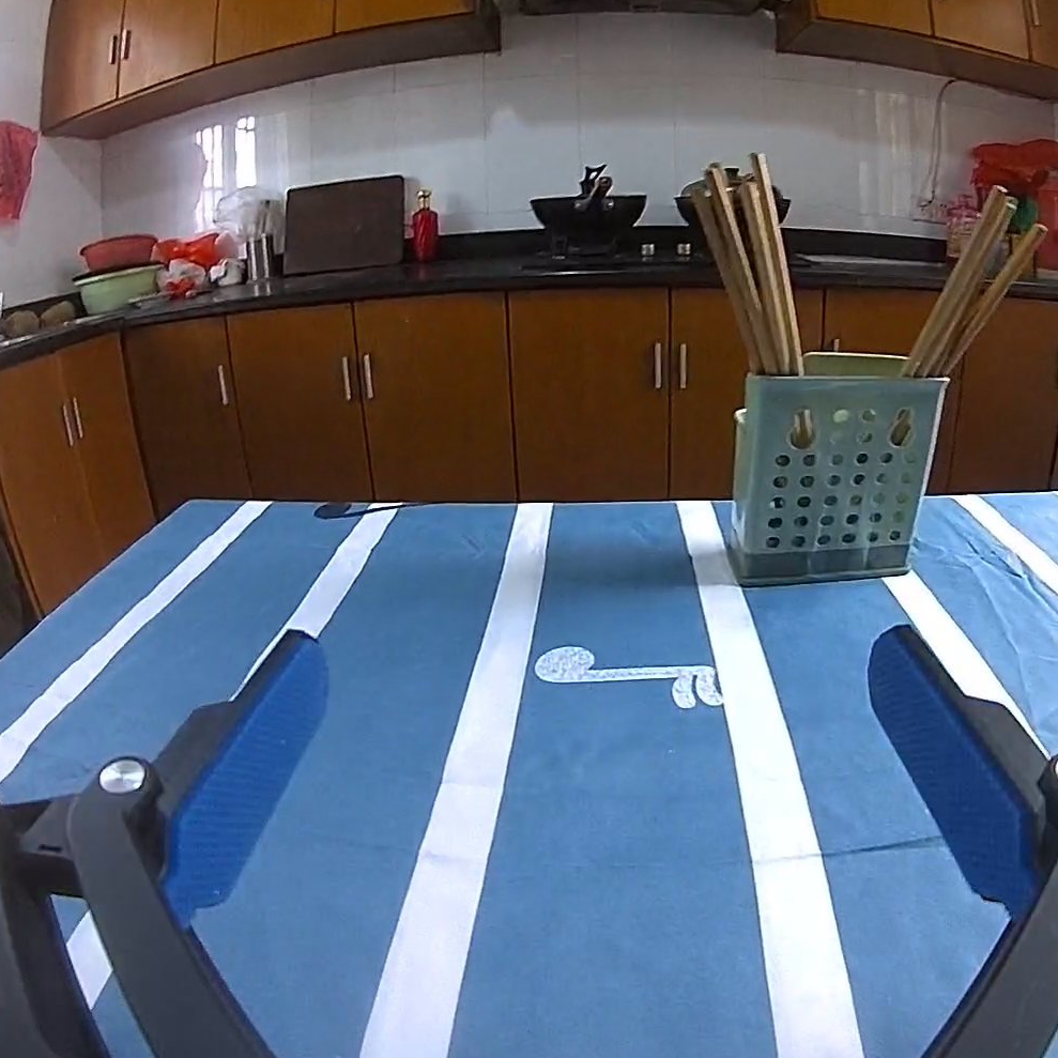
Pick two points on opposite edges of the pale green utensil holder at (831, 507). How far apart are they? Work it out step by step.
Real size: about 15.6 cm
Edges: (833, 579), (844, 353)
Size in the image = sqrt((844 - 833)^2 + (579 - 353)^2) = 226 px
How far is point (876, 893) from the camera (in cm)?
19.4
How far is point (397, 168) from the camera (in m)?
1.905
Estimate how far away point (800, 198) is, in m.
1.939
